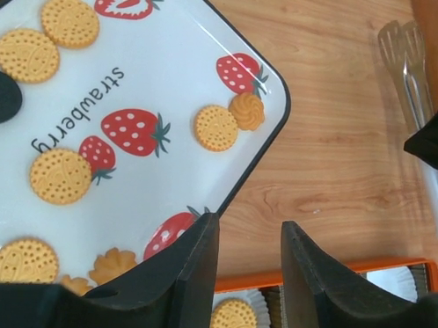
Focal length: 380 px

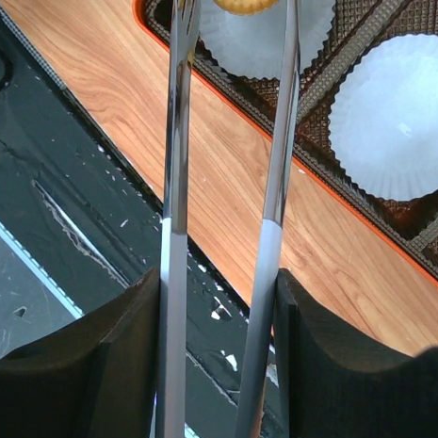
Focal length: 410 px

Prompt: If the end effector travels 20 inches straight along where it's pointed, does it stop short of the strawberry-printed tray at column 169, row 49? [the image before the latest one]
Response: no

